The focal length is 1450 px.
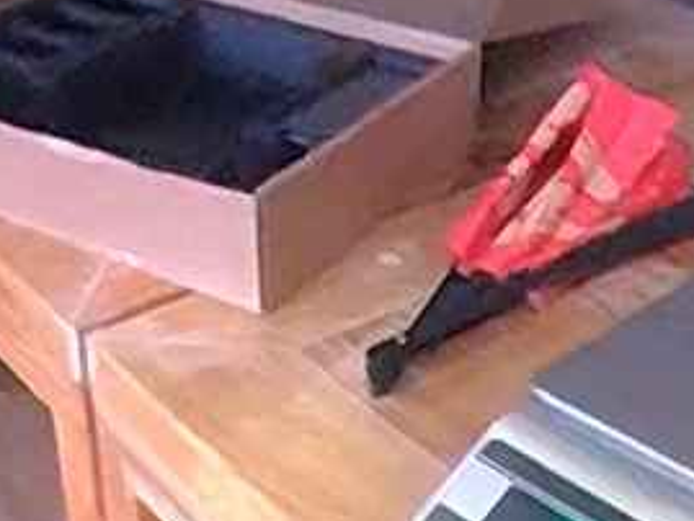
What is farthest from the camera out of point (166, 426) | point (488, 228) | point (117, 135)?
point (117, 135)

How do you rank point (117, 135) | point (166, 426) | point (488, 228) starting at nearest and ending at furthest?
point (166, 426) → point (488, 228) → point (117, 135)

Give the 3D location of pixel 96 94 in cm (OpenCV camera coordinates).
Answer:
(-19.3, -12.9, 111.1)

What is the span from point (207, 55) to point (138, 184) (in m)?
0.243

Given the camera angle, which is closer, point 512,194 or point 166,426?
point 166,426

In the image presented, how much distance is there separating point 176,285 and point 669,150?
344 millimetres

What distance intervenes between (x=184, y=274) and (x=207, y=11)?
0.311 m

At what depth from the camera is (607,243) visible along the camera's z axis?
91.8 cm

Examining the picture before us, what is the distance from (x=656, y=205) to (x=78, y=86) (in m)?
0.444

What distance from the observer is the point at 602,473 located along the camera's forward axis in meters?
0.665

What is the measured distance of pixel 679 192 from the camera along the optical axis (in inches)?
38.41

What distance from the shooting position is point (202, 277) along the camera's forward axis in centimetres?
89.7

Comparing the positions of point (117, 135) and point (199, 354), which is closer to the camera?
point (199, 354)

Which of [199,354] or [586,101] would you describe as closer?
[199,354]

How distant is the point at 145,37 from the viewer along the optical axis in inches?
44.66

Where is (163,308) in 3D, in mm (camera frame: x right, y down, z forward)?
(-113, 29, 888)

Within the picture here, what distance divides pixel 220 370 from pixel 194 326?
0.051m

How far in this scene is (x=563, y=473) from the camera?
0.672 meters

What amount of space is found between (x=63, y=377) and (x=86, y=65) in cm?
29.2

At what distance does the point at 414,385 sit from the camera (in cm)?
81.5

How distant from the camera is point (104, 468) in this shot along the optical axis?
3.036 feet

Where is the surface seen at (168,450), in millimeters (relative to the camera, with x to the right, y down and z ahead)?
(-101, 108, 817)

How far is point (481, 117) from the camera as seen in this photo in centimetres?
105.1
